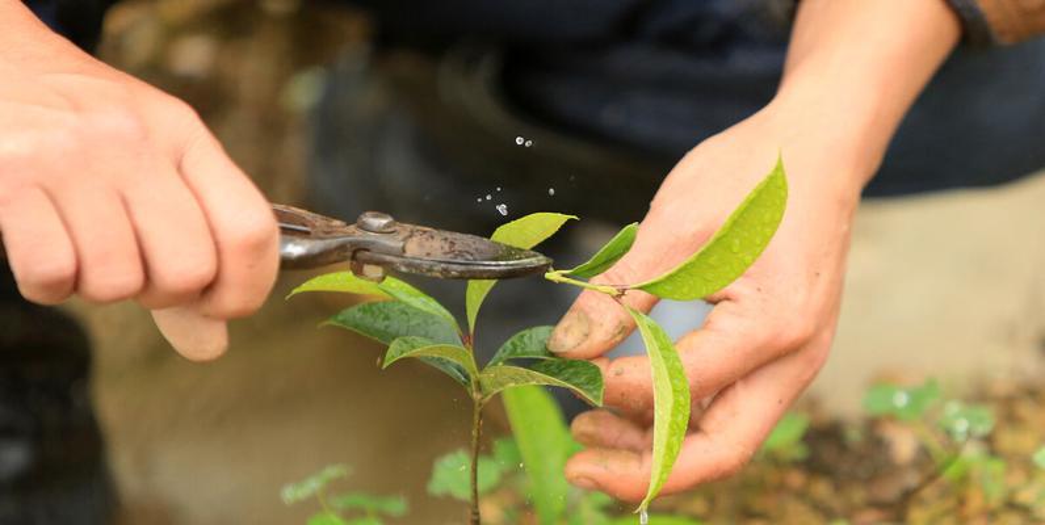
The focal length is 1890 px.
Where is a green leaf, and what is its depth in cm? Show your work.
Pixel: (663, 400)
Endpoints: (647, 505), (655, 322)
Size in the image = sqrt((655 - 647)^2 + (505 - 322)^2) = 183 px
True size ≈ 6.2 cm
Depth = focal length * true size / size in the image = 1890 * 6.2 / 183 = 64.0 cm
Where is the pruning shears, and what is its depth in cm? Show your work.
Pixel: (395, 247)
Endpoints: (280, 234), (550, 265)
Size in the image = sqrt((550 - 280)^2 + (265 - 234)^2) = 272 px
True size ≈ 9.6 cm
Depth = focal length * true size / size in the image = 1890 * 9.6 / 272 = 66.7 cm
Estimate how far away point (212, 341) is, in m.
0.677
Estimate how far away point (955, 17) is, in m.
0.878
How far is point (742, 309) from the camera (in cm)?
75.5
